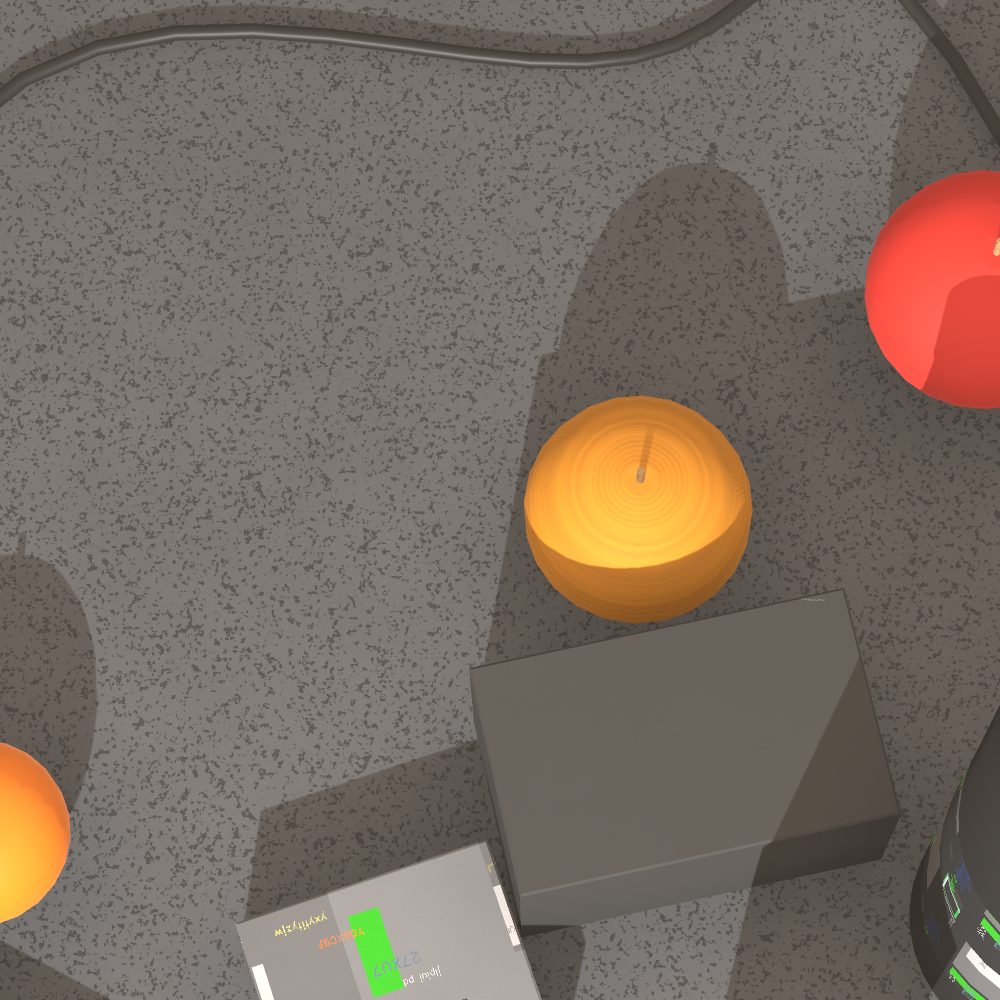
Input: Quick check: the box at pixel (683, 762) wider than 64 mm? Yes or no?
Output: Yes
Input: Checking: how far is the box at pixel (683, 762) from my camera right now? No need to be exact. Answer in a sentence.
Output: That's 1164 mm.
